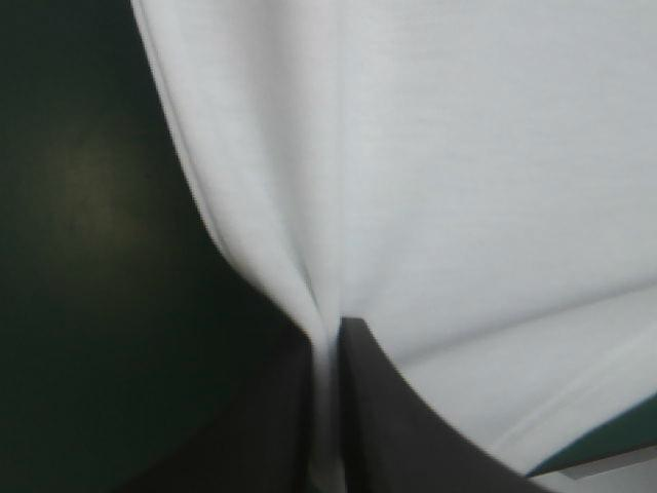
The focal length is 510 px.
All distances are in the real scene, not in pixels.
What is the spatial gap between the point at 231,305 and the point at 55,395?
0.07 meters

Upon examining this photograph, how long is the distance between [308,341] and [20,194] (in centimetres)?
12.4

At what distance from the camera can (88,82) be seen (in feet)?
0.54

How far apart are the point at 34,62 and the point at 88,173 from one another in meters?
0.04

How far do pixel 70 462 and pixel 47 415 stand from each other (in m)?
0.02

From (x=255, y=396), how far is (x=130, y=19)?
131 millimetres

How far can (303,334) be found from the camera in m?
0.11

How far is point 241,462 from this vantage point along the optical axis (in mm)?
64

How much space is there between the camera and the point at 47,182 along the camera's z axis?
170mm

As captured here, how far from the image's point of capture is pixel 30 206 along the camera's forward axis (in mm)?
172

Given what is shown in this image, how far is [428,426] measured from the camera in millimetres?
74

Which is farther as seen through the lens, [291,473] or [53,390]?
[53,390]

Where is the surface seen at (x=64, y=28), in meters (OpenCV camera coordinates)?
(-0.081, -0.060, 0.159)

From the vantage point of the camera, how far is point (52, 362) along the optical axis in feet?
0.61

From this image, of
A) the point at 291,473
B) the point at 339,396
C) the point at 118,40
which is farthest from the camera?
the point at 118,40

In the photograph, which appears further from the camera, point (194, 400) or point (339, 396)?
point (194, 400)

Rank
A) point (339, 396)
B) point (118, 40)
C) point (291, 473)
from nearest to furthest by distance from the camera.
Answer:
point (291, 473) → point (339, 396) → point (118, 40)

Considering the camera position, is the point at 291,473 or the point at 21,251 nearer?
the point at 291,473

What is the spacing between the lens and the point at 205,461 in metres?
0.06

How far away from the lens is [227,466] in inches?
2.49

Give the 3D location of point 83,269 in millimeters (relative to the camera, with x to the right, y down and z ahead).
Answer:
(-84, 17, 178)

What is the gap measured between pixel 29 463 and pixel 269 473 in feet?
0.59

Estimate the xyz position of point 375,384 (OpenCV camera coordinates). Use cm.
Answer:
(0.9, 2.8, 8.6)
